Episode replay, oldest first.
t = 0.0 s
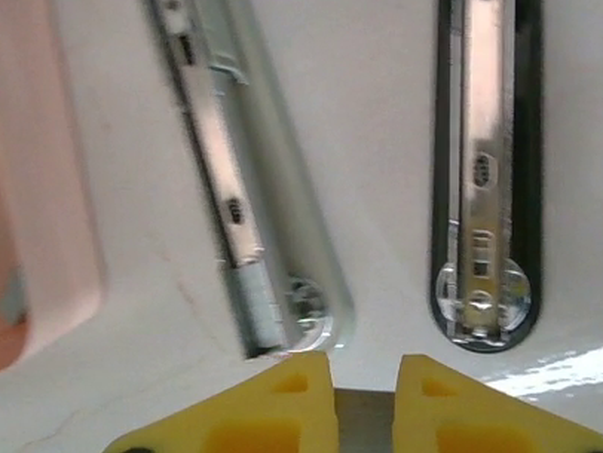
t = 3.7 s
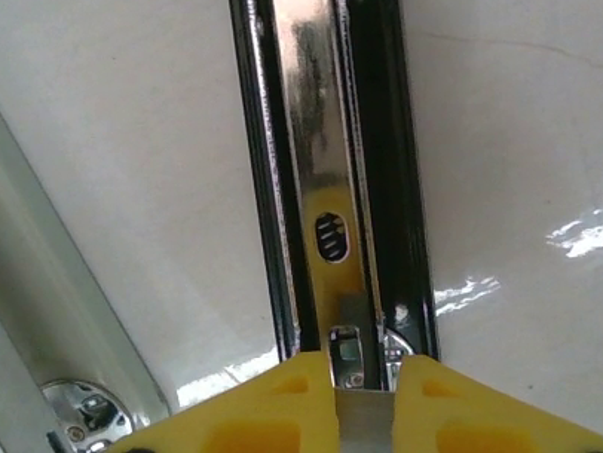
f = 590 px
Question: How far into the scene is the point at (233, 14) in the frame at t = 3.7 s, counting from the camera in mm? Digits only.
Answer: 109

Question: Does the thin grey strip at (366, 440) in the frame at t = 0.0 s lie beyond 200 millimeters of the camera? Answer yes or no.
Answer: no

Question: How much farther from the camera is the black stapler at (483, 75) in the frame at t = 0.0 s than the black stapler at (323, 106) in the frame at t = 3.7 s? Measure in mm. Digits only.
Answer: 44

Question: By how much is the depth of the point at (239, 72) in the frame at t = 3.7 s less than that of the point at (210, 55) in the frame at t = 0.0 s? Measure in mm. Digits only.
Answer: 72

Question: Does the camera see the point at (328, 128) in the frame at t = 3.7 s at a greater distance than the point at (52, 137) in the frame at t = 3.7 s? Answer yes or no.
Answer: no

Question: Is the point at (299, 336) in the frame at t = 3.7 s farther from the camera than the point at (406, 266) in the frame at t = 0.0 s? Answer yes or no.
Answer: no

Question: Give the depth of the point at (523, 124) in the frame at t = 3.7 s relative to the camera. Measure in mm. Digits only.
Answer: 117

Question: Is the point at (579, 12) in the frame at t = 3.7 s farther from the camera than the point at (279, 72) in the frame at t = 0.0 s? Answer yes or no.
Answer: no

